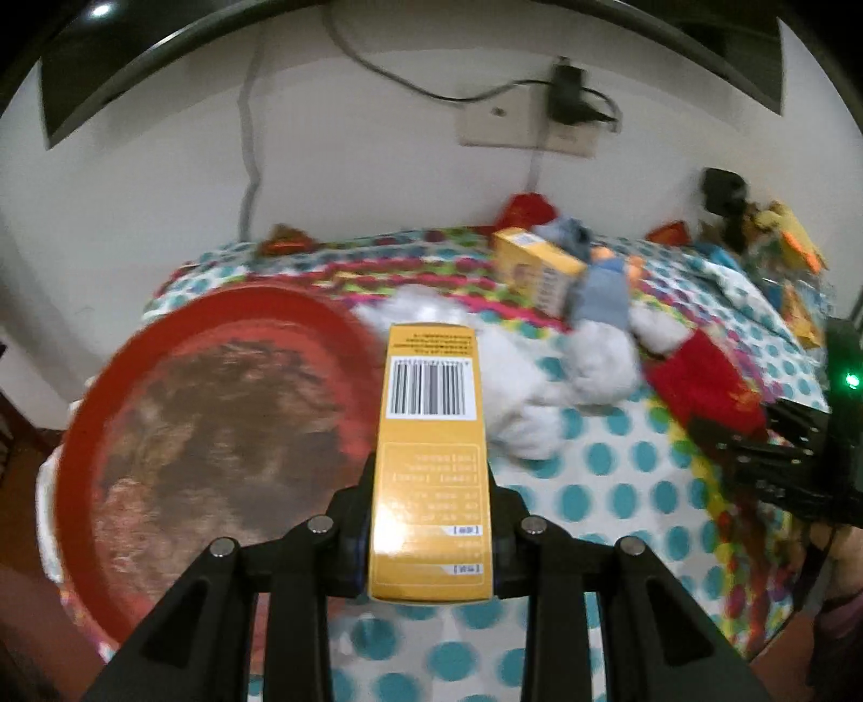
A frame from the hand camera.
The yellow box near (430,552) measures 1.1 inches across.
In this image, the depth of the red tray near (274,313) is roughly 11.3 inches.
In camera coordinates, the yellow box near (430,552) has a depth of 2.8 inches.
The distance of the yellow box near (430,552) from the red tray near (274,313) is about 10.9 inches.
